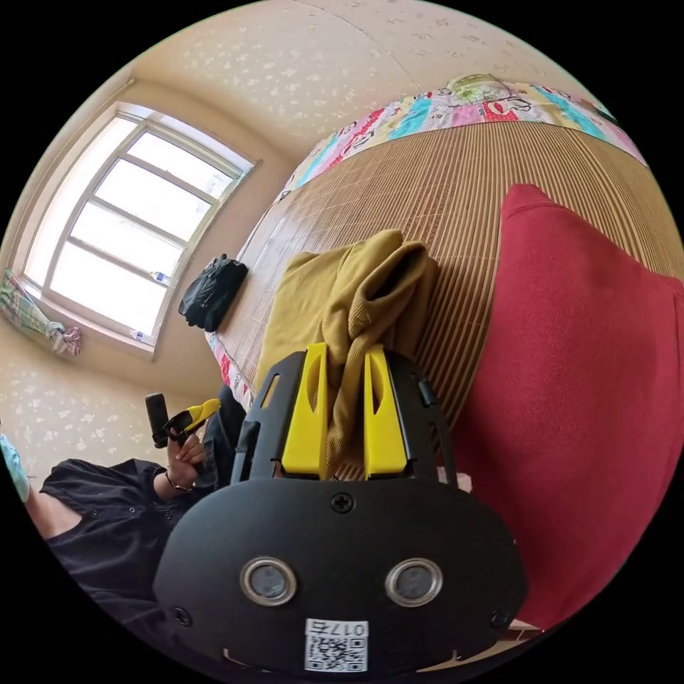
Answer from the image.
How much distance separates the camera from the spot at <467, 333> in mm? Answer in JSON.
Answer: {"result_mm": 195}
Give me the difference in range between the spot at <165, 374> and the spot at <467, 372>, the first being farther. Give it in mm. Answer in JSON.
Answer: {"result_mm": 1261}
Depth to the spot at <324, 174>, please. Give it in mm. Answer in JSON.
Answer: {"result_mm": 703}
